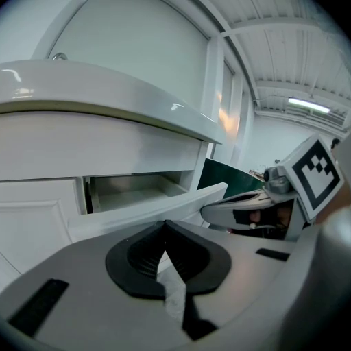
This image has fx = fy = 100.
Prompt: Give me the depth of the spot at [71, 134]. Answer in a sentence.
Response: Its depth is about 3.4 in.

Prompt: Can you estimate how far the spot at [140, 192] is from the spot at [246, 131]? Tell me briefly.
Response: About 120.7 in.

Prompt: Estimate the distance that separates the spot at [153, 186] and the spot at [164, 162]. Tell me briefly.
Response: Just about 7.0 in.

Prompt: Would you say the spot at [164, 162] lies more than 4.2 in from where the camera is? Reply YES or NO.
Response: YES

Prompt: Need to know if the spot at [246, 131] is further from the camera than the spot at [253, 125]. Reply YES or NO.
Response: NO

Prompt: Which is the far one, the spot at [153, 186] or the spot at [74, 162]? Answer in a sentence.
Response: The spot at [153, 186], it's more distant.

Prompt: camera to the spot at [140, 192] distance pls
Tell me briefly.
Response: 12.9 in.

